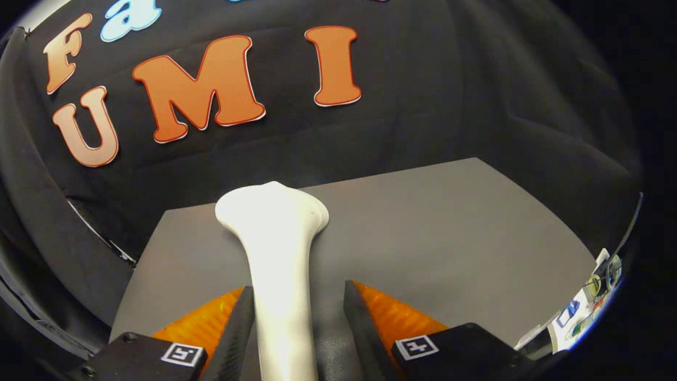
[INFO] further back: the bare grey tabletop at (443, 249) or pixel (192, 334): bare grey tabletop at (443, 249)
